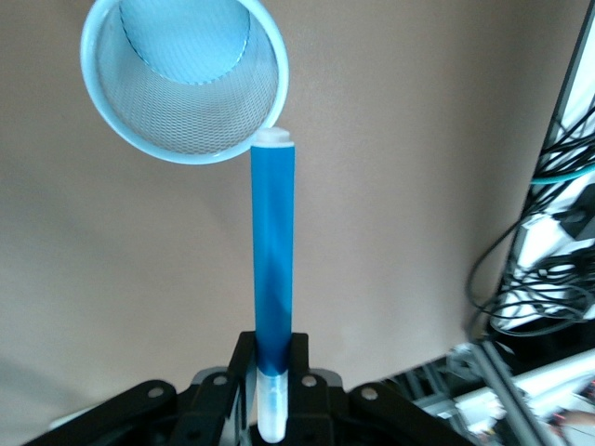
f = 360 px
- So how far away from us is the spot at (350,69) in this picture in centimetres? A rough figure will do.
= 28
- Compare the spot at (207,87) with the spot at (93,209): which one is closer to the camera?
= spot at (207,87)
- Give me the depth of the spot at (372,30). I need it in centimetres. A rough figure will do.
= 26
- how much behind the spot at (85,289) is the spot at (483,256)
I need it in centimetres. A rough figure will do.
= 16
- Between the spot at (427,44) and the spot at (350,69), what's the distance in centimetres? A rough figure will do.
= 6
